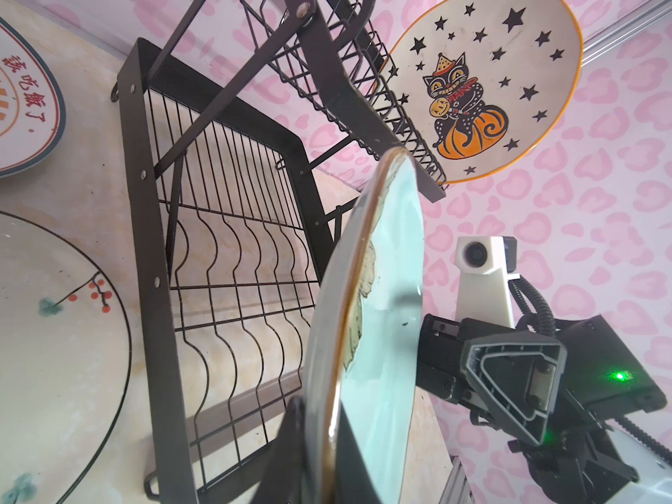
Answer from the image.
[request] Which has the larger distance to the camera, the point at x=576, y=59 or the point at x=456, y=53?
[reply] The point at x=456, y=53
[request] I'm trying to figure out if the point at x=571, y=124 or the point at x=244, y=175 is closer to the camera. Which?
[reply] The point at x=244, y=175
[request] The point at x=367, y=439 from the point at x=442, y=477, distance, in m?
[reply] 0.649 m
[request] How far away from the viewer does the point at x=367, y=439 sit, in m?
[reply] 0.140 m
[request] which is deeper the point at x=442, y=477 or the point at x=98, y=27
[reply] The point at x=442, y=477
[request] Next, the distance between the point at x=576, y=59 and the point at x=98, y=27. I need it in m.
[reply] 0.533 m
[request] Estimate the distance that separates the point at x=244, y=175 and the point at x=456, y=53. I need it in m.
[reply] 0.321 m
